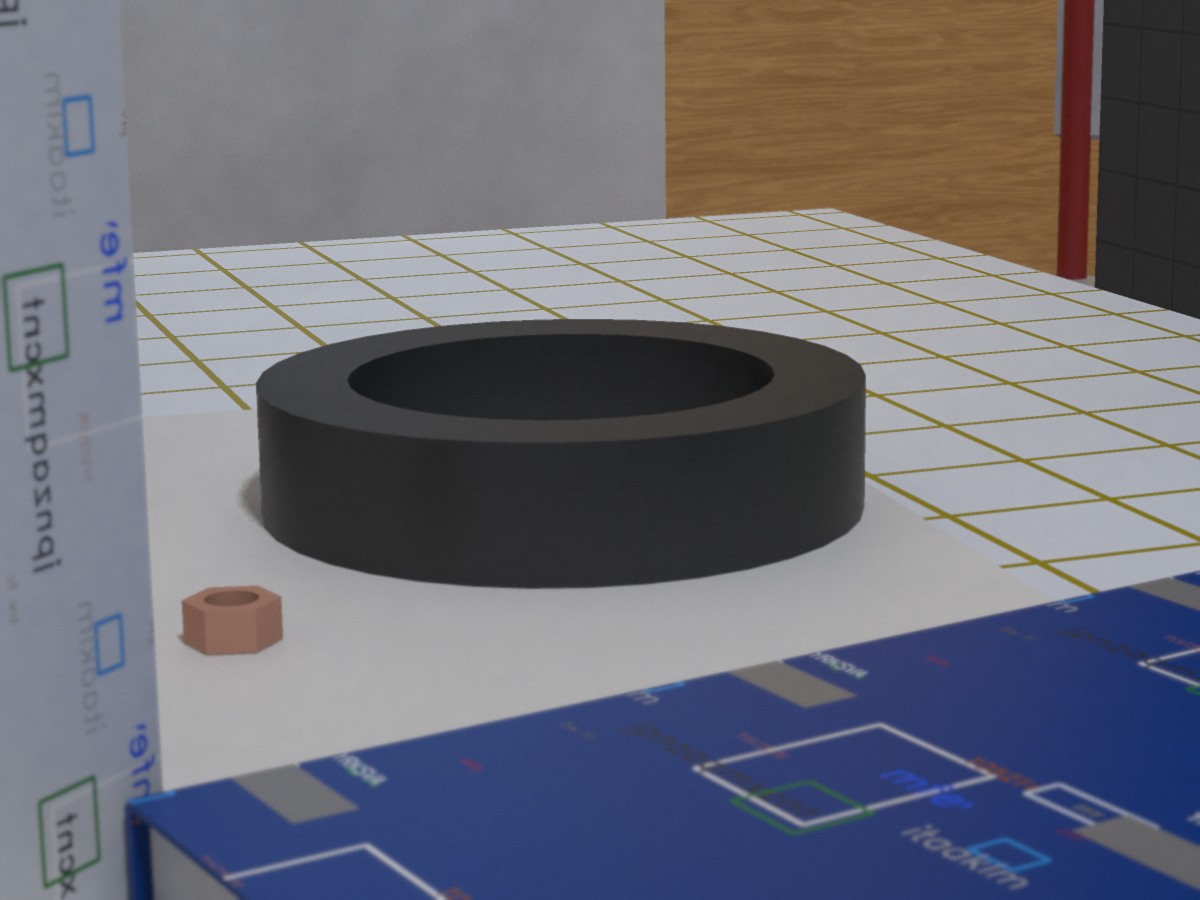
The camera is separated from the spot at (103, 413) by 27.4 centimetres.
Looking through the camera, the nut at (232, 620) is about 37.6 centimetres away.
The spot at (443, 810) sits 27.7 centimetres from the camera.
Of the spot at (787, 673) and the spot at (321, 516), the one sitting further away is the spot at (321, 516).
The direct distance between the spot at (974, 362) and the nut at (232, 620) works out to 26.1 centimetres.
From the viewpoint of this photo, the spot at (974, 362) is 59.1 centimetres away.
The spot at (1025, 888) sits 25.4 centimetres from the camera.
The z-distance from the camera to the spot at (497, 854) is 26.4 centimetres.
